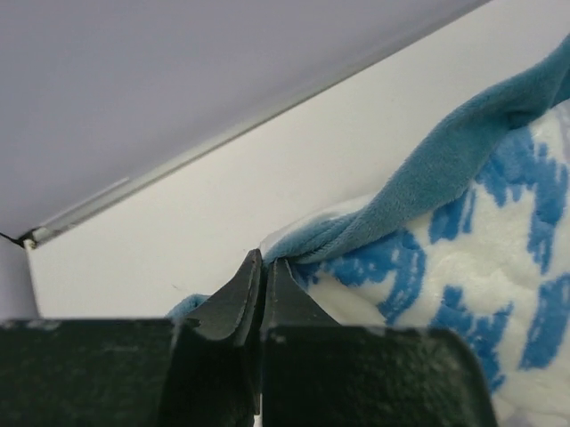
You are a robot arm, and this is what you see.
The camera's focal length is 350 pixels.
When you look at this picture and think about how far things are from the camera, which would you say is nearer, the spot at pixel [404, 116] or the spot at pixel [416, 188]?
=> spot at pixel [416, 188]
From this vantage point, how far off is the spot at pixel [19, 60] (millimeters)? Roughly is fine. Digits only.
=> 402
At what distance from the camera does the spot at pixel [120, 249] appear (millimeters)? Roughly is fine. Digits only.
=> 553
Estimate how far the spot at pixel [382, 271] lies from the spot at pixel [19, 60] in the physical scene. Answer in millimeters. Roughly is fine. Digits only.
=> 474
Next, the distance between the spot at pixel [167, 340] and the spot at pixel [416, 188]. Answer in millimeters. Roughly is fine. Digits only.
=> 135
